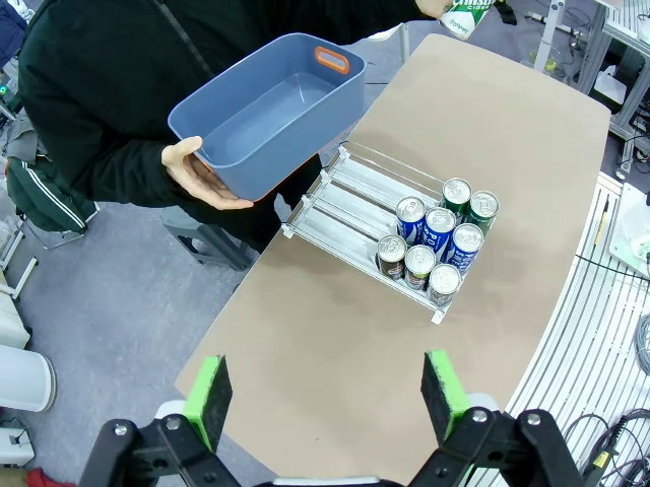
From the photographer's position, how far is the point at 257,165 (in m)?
0.487

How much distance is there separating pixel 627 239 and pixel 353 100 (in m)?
0.814

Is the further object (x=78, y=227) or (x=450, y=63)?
(x=78, y=227)

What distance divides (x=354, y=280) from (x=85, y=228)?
6.345 feet

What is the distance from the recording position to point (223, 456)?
4.692 ft

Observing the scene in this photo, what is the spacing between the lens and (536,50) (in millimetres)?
2001

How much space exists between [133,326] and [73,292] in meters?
0.598

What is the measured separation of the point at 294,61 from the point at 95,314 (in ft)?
6.316

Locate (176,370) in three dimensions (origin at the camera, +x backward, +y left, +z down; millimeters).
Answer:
(-1631, 744, 617)

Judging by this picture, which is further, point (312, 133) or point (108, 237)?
point (108, 237)

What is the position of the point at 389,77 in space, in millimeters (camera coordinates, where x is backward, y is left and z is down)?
(-2085, -389, -1046)

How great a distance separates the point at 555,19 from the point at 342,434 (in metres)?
1.896

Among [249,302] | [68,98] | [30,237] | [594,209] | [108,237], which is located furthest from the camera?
[30,237]

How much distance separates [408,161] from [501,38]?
6.848 feet

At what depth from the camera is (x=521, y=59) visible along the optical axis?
198.3 cm

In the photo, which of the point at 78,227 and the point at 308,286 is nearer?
the point at 308,286

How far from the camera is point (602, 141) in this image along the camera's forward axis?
72.8 cm

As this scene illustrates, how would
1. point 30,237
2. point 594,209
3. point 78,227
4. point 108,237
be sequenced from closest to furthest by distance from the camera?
point 594,209, point 78,227, point 108,237, point 30,237

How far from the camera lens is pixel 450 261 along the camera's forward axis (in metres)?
0.634

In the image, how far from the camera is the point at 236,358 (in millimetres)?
715

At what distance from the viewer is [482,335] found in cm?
64.1

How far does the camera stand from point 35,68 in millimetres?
399

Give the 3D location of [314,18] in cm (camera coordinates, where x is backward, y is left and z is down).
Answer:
(-61.1, 2.4, -43.9)
